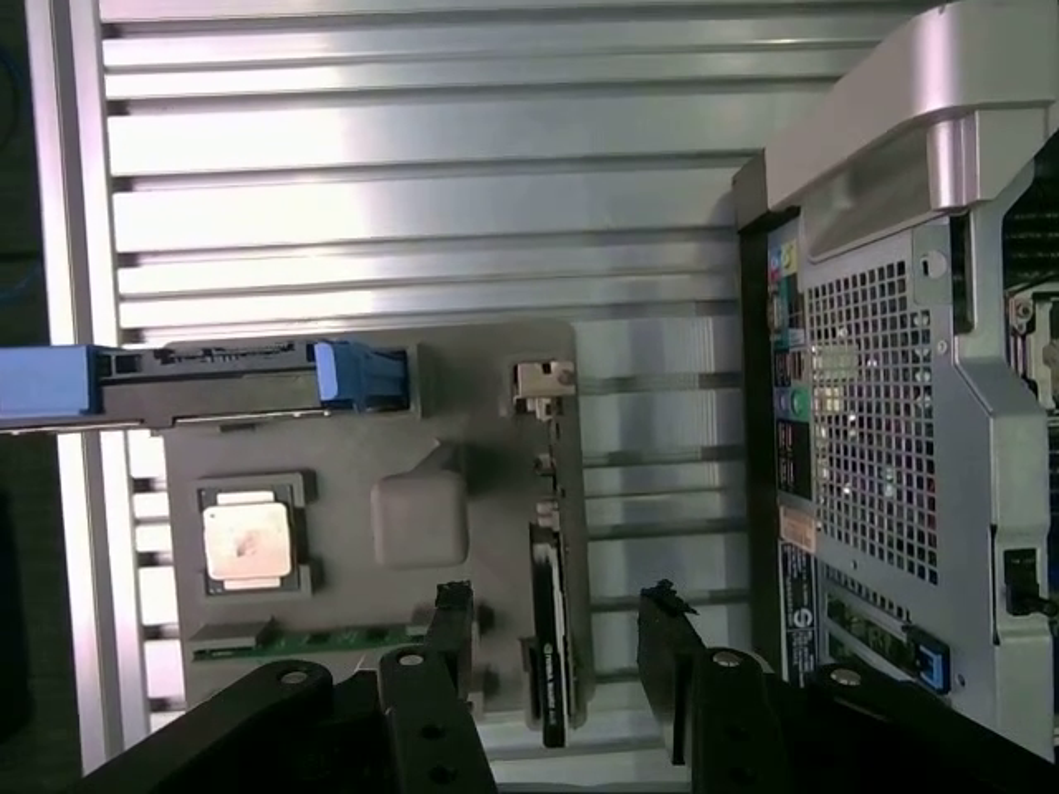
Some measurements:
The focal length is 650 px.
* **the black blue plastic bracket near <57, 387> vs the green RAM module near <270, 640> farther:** green RAM module
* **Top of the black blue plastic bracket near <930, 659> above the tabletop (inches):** 5.8
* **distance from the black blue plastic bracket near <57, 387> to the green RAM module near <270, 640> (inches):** 7.5
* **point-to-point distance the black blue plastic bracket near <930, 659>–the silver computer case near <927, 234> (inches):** 5.5
